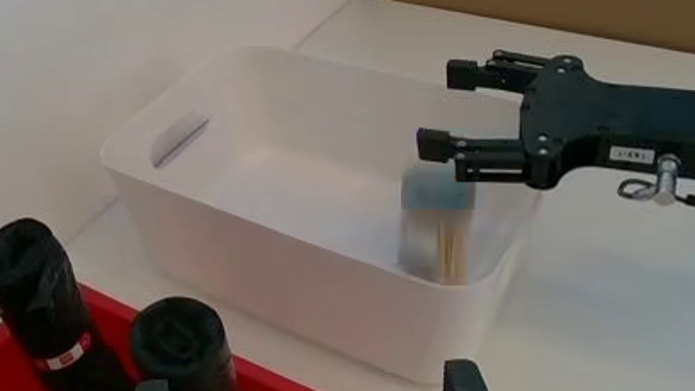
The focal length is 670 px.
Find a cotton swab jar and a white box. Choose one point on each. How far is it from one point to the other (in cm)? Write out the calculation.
Cotton swab jar: pixel (437, 233), depth ≈ 44.5 cm
White box: pixel (243, 220), depth ≈ 42.1 cm
Gap across the image ≈ 12.8 cm
Depth gap = 44.5 - 42.1 = 2.4 cm
Total distance = sqrt(gap across the image^2 + depth gap^2) = sqrt(12.8^2 + 2.4^2) = 13.0 cm
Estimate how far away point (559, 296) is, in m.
0.499
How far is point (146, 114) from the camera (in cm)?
54.5
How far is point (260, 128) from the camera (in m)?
0.636
